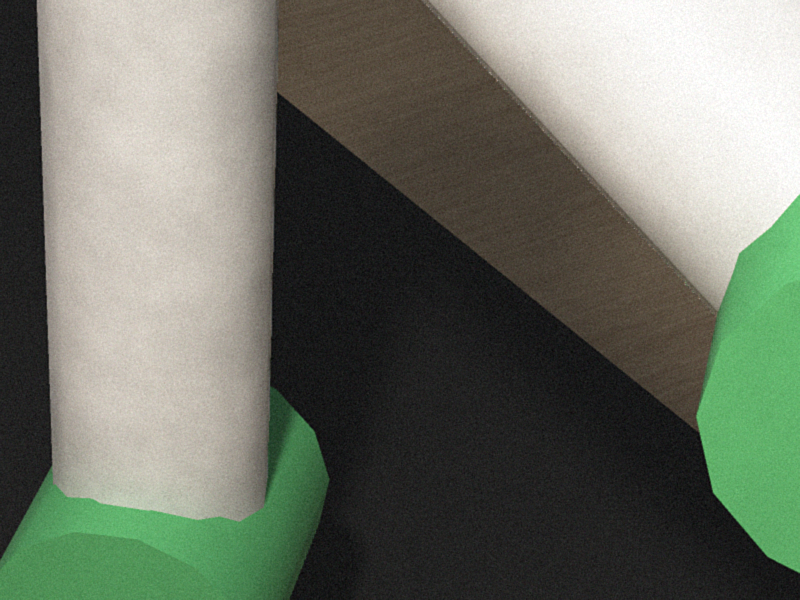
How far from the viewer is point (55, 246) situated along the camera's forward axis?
2.951 ft

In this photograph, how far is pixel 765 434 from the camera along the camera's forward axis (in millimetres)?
642

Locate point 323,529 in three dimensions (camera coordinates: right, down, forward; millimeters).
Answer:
(-35, 105, 1201)

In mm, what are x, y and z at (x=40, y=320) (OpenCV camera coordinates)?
(-186, 11, 1351)

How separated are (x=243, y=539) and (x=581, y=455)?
32.6 cm

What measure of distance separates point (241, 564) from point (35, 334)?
1.385ft

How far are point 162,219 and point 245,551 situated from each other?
146 millimetres

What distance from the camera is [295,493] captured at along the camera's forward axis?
1.00 m

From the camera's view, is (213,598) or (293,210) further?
(293,210)

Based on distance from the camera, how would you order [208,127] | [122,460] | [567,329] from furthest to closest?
1. [567,329]
2. [122,460]
3. [208,127]

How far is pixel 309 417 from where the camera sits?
4.185 feet

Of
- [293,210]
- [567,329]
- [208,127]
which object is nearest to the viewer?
[208,127]

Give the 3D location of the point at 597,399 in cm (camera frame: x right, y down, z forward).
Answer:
(9.7, 4.9, 128.5)

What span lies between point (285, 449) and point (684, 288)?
60.38 inches

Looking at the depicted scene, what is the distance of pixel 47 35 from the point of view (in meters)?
0.86

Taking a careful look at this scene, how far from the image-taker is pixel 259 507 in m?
0.97

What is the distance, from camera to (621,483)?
4.027 ft

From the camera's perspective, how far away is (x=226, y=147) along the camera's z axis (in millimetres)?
864

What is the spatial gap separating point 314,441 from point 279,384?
0.28 metres

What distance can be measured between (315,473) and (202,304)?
0.15 metres

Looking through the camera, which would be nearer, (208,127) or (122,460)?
(208,127)

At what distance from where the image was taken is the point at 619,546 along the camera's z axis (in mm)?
1188

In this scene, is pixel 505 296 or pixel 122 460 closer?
pixel 122 460
